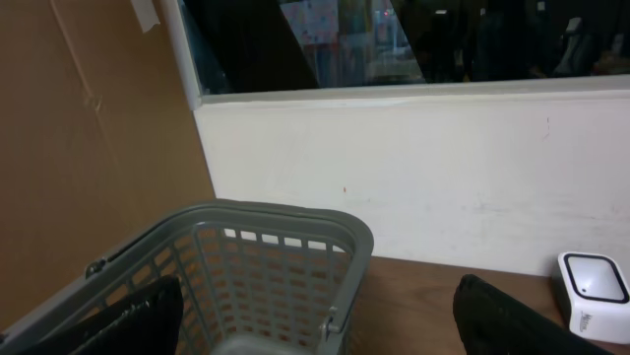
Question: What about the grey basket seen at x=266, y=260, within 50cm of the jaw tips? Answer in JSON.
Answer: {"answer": true}

